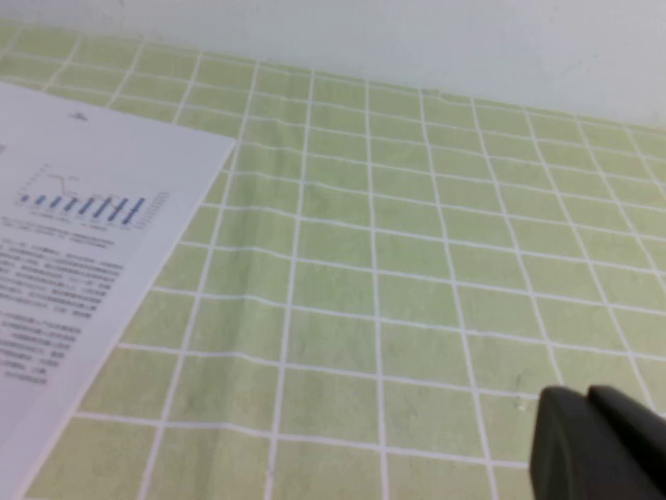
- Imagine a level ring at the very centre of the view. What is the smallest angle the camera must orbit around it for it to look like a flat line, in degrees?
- 39°
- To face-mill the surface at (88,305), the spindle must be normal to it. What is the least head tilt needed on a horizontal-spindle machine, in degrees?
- 89°
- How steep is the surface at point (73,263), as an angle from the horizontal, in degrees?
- 0°
